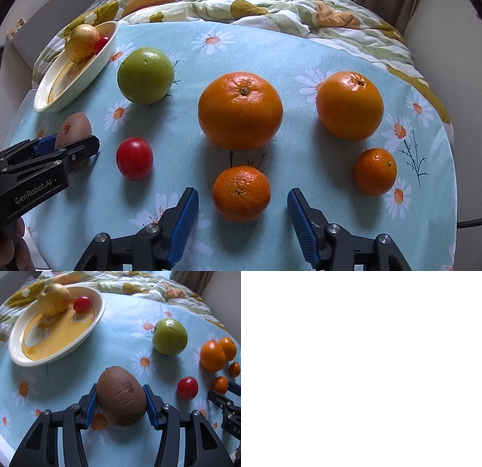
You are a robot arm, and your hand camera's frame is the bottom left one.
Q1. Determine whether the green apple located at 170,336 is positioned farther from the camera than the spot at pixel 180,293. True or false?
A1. false

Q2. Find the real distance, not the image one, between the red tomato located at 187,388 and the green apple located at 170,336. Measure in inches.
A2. 2.7 inches

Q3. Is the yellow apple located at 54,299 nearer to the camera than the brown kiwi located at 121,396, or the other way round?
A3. the brown kiwi

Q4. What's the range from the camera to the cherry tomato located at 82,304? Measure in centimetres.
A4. 15.3 centimetres

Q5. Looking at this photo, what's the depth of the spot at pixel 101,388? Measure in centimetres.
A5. 10.0 centimetres

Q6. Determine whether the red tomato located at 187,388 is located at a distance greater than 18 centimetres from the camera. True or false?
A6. false

